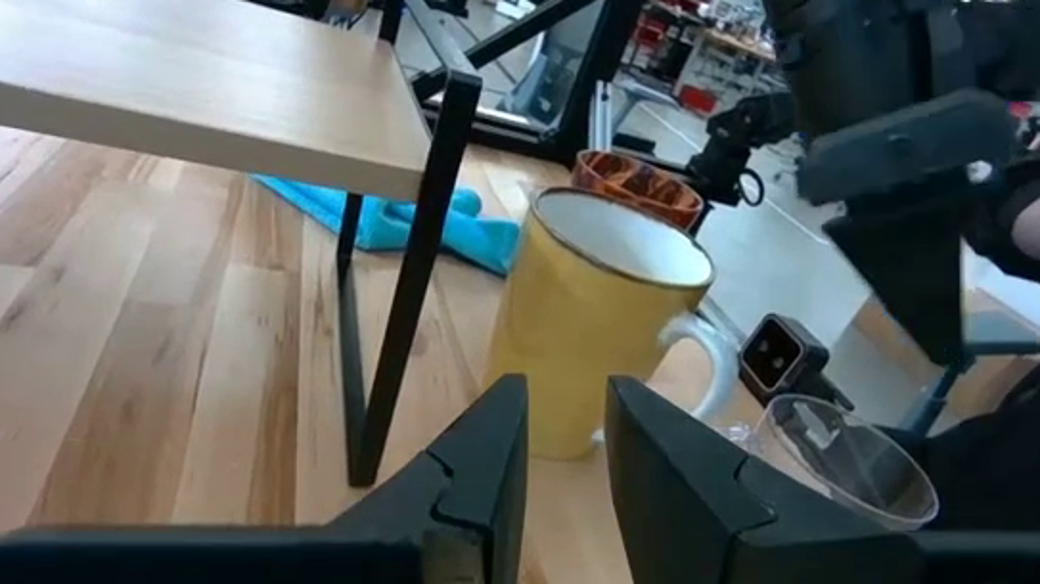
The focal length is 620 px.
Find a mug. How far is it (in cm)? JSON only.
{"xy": [611, 276], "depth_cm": 26.6}
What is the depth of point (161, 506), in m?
0.233
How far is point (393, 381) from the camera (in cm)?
23.9
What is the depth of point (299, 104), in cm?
22.1
